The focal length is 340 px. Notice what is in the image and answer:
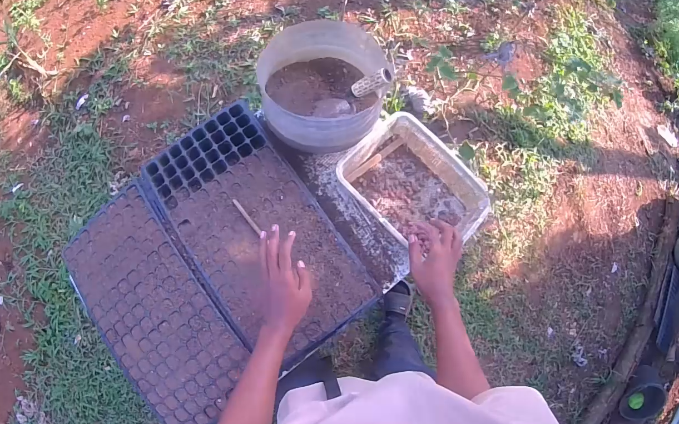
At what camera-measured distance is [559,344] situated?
144.5 cm

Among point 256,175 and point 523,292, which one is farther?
point 523,292

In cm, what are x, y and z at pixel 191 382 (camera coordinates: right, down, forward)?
(-30.0, 32.9, 57.3)

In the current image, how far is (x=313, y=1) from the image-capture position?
5.299ft

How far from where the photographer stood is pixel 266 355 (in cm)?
45.9

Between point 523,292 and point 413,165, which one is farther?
point 523,292

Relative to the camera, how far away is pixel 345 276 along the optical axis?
652 millimetres

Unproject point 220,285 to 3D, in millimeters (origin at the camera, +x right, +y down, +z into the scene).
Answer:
(-233, 138, 626)

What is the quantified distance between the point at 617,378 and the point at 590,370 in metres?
0.195

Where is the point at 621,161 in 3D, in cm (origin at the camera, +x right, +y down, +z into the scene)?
(195.7, -44.5, 177.5)

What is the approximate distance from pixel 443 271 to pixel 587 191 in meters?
1.756

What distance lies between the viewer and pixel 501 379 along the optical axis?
1406 millimetres

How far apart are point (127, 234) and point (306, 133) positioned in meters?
0.430

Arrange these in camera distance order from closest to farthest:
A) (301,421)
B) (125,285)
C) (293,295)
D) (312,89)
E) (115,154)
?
(301,421)
(293,295)
(125,285)
(312,89)
(115,154)

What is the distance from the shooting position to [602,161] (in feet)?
5.731

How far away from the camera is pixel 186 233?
64.2 centimetres

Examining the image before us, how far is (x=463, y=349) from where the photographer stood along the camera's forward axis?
0.445 m

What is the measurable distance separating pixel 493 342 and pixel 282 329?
4.337 feet

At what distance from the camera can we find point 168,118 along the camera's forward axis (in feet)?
4.593

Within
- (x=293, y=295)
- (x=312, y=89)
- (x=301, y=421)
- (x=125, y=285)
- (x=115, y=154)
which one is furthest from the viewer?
(x=115, y=154)

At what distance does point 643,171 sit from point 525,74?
52.16 inches

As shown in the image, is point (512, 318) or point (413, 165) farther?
point (512, 318)

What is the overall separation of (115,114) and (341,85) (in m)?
1.288
